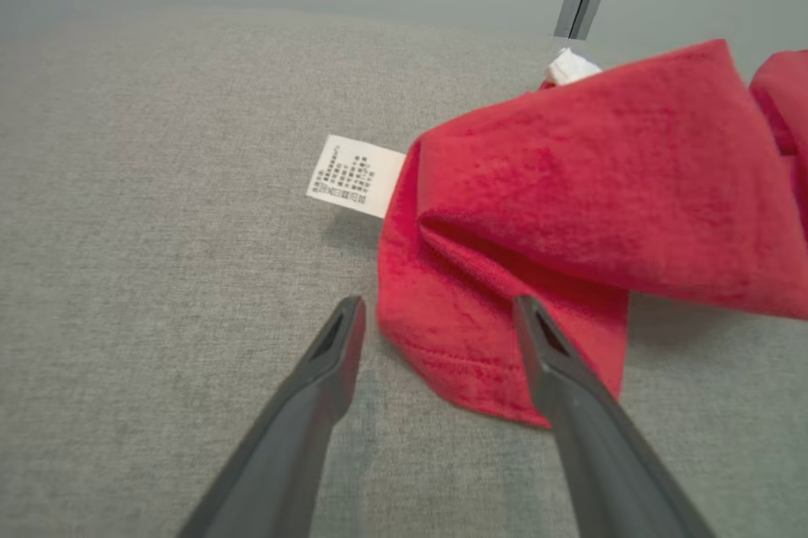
<question>What horizontal direction, left or right, takes the garment at pixel (x=656, y=181) to the small paper tag in this picture?</question>
<answer>left</answer>
<question>If the gripper fingers can only open to 7.1 cm, is the small paper tag too wide to fit between them?</question>
<answer>Nope</answer>
